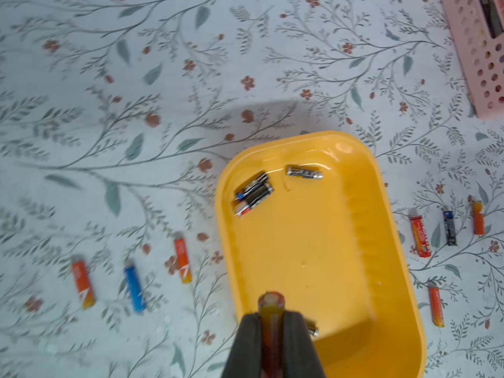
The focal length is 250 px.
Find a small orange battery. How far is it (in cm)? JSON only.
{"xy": [87, 297], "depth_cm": 23.9}
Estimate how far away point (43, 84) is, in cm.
26.0
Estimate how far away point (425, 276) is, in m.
0.30
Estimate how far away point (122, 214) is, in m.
0.26
